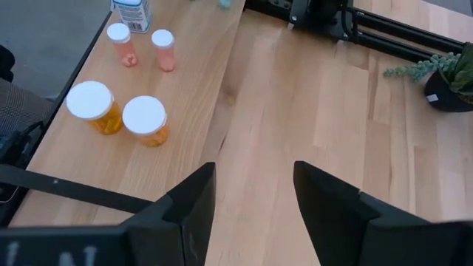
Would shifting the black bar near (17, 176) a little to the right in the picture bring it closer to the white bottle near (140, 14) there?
Yes

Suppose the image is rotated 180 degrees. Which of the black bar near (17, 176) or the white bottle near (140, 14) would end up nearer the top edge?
The black bar

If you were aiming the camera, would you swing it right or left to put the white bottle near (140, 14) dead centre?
Left

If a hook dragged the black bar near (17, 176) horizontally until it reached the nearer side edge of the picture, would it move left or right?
Left

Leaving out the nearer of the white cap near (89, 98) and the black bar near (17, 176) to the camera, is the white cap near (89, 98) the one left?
Yes

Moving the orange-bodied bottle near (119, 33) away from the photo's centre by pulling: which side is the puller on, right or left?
Left

